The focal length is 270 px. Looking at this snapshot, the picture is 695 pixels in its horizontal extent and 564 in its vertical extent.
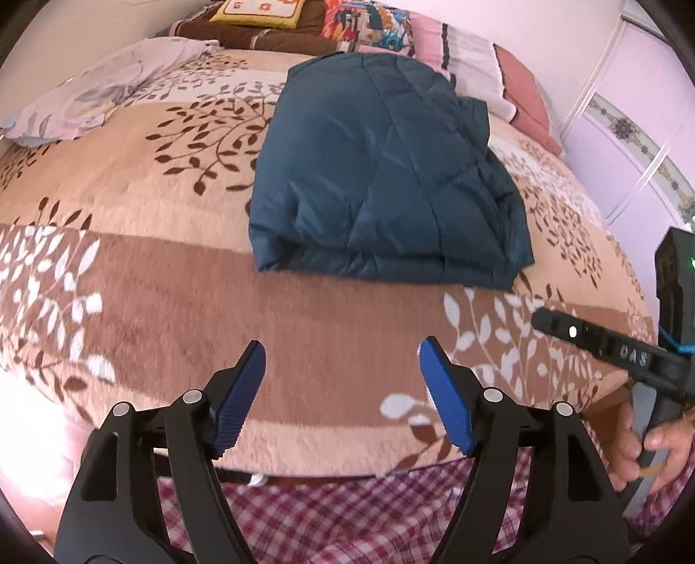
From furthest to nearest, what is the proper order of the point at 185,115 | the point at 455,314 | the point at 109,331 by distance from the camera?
the point at 185,115 > the point at 455,314 > the point at 109,331

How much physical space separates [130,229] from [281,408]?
0.690 feet

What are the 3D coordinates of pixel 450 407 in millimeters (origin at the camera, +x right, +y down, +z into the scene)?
(35, 43, 81)

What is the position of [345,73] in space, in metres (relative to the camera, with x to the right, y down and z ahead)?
(0.000, -0.199, 0.203)

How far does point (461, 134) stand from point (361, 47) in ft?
2.691

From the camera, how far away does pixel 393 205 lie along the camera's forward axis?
182 millimetres

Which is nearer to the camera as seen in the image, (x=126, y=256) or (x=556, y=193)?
(x=126, y=256)

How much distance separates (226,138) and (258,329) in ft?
0.849

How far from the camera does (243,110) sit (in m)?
0.342

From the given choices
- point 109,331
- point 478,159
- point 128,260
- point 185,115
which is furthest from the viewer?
point 185,115

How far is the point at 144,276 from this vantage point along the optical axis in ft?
0.577

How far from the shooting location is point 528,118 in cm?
87.9

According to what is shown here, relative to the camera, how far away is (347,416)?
0.176m

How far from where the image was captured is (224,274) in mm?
198

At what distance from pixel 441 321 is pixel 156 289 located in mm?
245

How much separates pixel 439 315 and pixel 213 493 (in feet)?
0.753

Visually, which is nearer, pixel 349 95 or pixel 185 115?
pixel 349 95

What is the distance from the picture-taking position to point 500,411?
66mm

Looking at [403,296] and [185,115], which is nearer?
[403,296]

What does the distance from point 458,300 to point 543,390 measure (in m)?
0.160

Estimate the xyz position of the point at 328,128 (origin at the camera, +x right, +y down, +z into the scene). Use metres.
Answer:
(-0.014, -0.118, 0.185)

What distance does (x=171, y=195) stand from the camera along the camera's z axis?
22.1 cm

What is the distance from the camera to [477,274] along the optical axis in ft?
0.792
